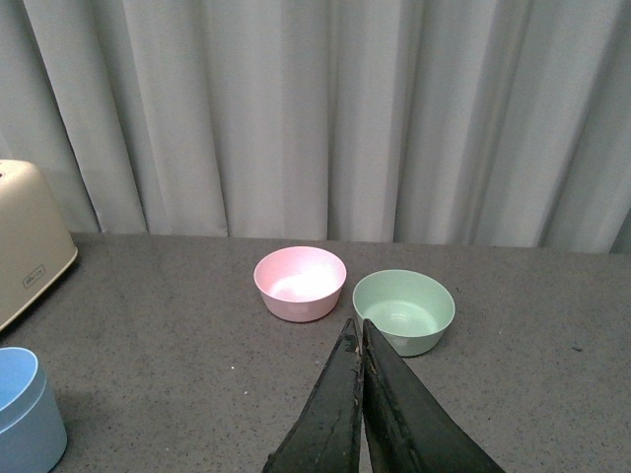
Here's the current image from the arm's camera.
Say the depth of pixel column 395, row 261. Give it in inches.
24.5 inches

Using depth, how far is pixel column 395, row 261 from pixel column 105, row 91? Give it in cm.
49.7 centimeters

